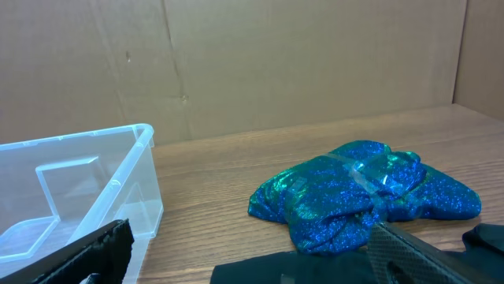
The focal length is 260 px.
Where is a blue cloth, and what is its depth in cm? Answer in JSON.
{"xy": [366, 184], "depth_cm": 31.5}
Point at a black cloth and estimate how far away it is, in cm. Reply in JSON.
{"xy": [276, 268], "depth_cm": 26.4}
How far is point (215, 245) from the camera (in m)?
0.33
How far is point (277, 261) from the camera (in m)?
0.27
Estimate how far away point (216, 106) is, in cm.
62.5
